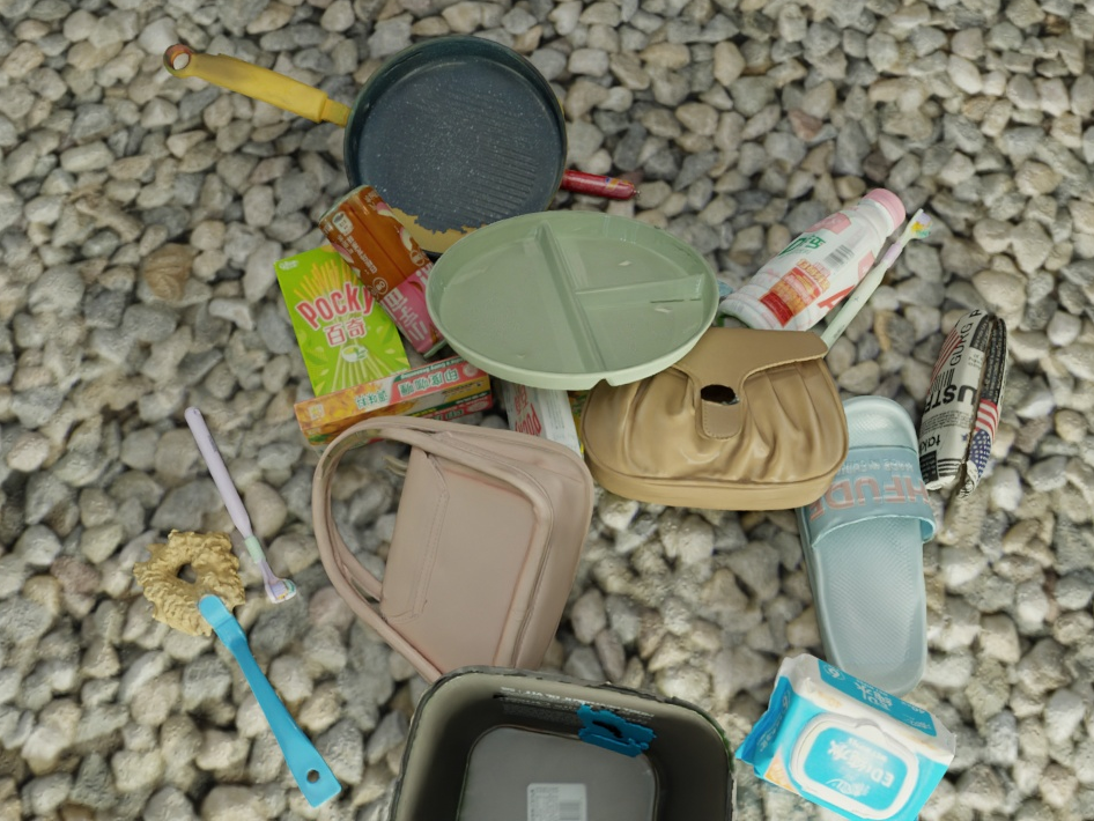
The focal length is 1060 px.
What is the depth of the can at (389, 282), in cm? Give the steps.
Edge pixels: (335, 204), (444, 343)
Actual size ≈ 15.0 cm
Size in pixels = √((444 − 335)² + (343 − 204)²) = 177 px
Depth = focal length × actual size / size in pixels = 1060 × 15.0 / 177 = 89.8 cm
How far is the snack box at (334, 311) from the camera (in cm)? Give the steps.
Edge pixels: (319, 247), (363, 383)
Actual size ≈ 12.5 cm
Size in pixels = √((363 − 319)² + (383 − 247)²) = 143 px
Depth = focal length × actual size / size in pixels = 1060 × 12.5 / 143 = 92.7 cm
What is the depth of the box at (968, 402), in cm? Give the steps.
Edge pixels: (985, 310), (943, 489)
Actual size ≈ 15.3 cm
Size in pixels = √((985 − 943)² + (489 − 310)²) = 184 px
Depth = focal length × actual size / size in pixels = 1060 × 15.3 / 184 = 88.1 cm
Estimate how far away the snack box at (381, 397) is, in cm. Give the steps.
Edge pixels: (301, 430), (489, 377)
Actual size ≈ 16.2 cm
Size in pixels = √((489 − 301)² + (430 − 377)²) = 195 px
Depth = focal length × actual size / size in pixels = 1060 × 16.2 / 195 = 88.1 cm
